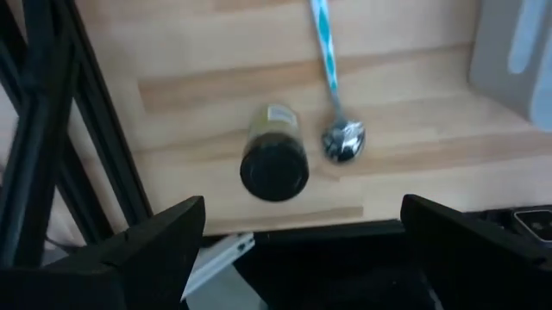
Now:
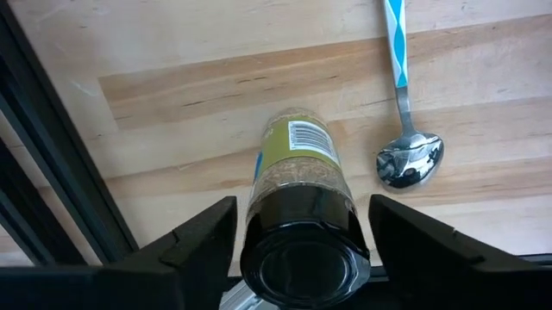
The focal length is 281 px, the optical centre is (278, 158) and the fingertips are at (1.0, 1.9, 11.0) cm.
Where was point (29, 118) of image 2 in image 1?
[91, 106]
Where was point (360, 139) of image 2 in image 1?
[311, 125]
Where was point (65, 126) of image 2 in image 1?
[112, 112]
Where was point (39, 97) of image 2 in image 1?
[98, 92]
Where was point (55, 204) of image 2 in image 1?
[93, 172]
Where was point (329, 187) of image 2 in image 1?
[290, 135]
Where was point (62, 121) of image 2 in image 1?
[110, 109]
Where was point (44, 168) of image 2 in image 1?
[96, 142]
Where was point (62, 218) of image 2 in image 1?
[97, 184]
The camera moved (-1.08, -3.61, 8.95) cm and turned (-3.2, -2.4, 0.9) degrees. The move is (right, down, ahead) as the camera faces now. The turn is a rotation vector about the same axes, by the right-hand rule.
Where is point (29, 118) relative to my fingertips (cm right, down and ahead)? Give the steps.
Same point in image 1: (91, 106)
Lens distortion: small
Without the rotation = (91, 106) rotated by (3.2, 2.4, -0.9) degrees = (105, 94)
Shift in x = 105 - 29 = 76 px
Pixels from centre = 105 - 278 = -173 px
Depth = (focal length × move right - pixels from centre × move ahead) / shift = (281 × (-1.08) - (-173) × 8.95) / 76 = (-303.48 - (-1548.35)) / 76 = 1244.87 / 76 = 16.4 cm
Right of the camera ≈ -14.8 cm
Down from the camera ≈ -2.4 cm
Offset = (right, down, depth) - fingertips = (-14.8, -2.4, 16.4) - (1.0, 1.9, 11.0) = (-15.8, -4.3, 5.4) cm
Between the fingers? no
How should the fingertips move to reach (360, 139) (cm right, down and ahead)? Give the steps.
Same point in image 1: (311, 125)
Lens distortion: small
Without the rotation = (311, 125) rotated by (3.2, 2.4, -0.9) degrees = (323, 108)
Shift in x = 323 - 360 = -37 px
Pixels from centre = 323 - 278 = 45 px
Depth = (focal length × move right - pixels from centre × move ahead) / shift = (281 × (-1.08) - 45 × 8.95) / (-37) = (-303.48 - 402.75) / (-37) = -706.23 / (-37) = 19.1 cm
Right of the camera = (x - centre x) × depth / focal length = (360 - 278) × 19.1 / 281 = 5.6 cm
Down from the camera = (y - centre y) × depth / focal length = (139 - 158) × 19.1 / 281 = -1.3 cm
Offset = (right, down, depth) - fingertips = (5.6, -1.3, 19.1) - (1.0, 1.9, 11.0) = (4.6, -3.2, 8.1) cm
Between the fingers? no
